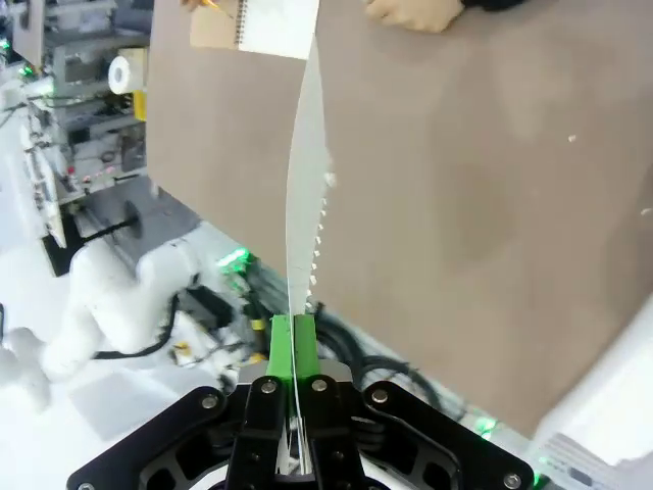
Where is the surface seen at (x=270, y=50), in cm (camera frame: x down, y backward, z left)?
(-28.4, -46.1, 7.9)

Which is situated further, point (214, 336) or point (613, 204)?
point (214, 336)

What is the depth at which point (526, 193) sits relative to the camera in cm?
34.3

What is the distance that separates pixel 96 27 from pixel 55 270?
1810 mm

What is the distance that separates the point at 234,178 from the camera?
611 millimetres

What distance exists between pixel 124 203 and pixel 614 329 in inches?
138.12

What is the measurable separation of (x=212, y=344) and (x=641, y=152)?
1134mm

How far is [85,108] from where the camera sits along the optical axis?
185.2 centimetres

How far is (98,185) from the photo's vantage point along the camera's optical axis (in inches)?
88.38

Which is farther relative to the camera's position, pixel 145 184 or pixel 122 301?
pixel 145 184

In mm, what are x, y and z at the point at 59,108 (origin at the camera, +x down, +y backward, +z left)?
(-845, -1638, 1562)

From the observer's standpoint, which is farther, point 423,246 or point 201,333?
point 201,333

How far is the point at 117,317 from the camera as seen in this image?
0.638m

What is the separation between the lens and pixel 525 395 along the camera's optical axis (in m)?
0.425

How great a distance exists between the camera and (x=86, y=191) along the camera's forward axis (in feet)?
7.230

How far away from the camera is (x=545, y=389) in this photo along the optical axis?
40.4 cm

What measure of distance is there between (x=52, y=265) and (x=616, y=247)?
297.7 centimetres

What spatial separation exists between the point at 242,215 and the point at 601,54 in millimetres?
578

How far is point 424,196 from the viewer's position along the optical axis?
0.418 meters

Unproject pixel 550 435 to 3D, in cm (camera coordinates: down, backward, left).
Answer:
(25.0, -40.3, -30.7)

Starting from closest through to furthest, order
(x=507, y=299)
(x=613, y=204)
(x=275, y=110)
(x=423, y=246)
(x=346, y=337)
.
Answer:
(x=613, y=204)
(x=507, y=299)
(x=423, y=246)
(x=275, y=110)
(x=346, y=337)

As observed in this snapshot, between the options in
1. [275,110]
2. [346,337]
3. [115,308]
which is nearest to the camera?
[275,110]

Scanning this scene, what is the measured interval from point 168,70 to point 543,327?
75.5 centimetres
